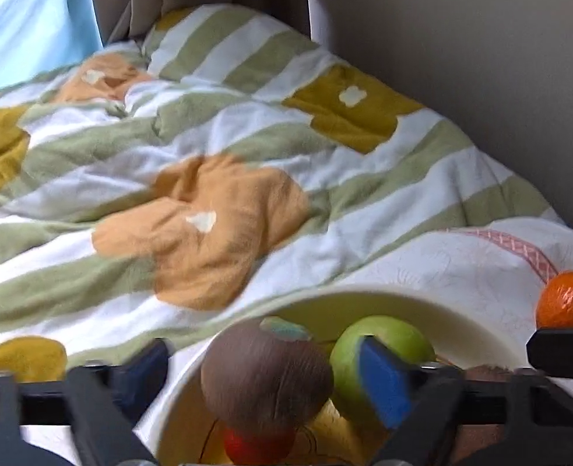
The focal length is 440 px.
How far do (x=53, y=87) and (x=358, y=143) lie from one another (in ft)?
2.26

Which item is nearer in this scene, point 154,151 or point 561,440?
point 561,440

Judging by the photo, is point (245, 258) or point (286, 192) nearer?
point (245, 258)

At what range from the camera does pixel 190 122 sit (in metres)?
0.66

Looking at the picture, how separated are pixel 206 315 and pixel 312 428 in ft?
0.93

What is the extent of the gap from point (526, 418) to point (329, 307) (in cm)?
15.4

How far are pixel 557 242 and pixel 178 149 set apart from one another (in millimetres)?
531

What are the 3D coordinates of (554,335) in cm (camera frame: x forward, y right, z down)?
(12.3, 9.1, 3.3)

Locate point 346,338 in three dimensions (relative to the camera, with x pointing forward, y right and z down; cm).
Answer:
(19.3, 2.8, 4.8)

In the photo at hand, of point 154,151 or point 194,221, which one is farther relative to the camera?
point 154,151

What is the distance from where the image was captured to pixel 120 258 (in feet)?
1.60

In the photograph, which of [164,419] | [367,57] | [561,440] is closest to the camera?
[561,440]

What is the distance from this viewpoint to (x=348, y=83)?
2.515 ft

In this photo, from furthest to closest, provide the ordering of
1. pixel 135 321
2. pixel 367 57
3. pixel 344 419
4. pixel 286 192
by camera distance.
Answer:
pixel 367 57 > pixel 286 192 > pixel 135 321 > pixel 344 419

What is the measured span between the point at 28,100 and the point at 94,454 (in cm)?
97.3

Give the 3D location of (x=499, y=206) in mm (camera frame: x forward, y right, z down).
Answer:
(532, 284, -37)

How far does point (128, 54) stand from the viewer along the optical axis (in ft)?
3.05

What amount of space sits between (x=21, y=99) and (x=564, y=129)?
1126 millimetres

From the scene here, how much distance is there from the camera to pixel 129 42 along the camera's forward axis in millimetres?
978

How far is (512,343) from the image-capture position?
0.657 ft

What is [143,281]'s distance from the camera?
48.0 centimetres

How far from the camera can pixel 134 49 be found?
962 mm

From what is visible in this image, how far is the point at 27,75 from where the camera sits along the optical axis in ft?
3.44
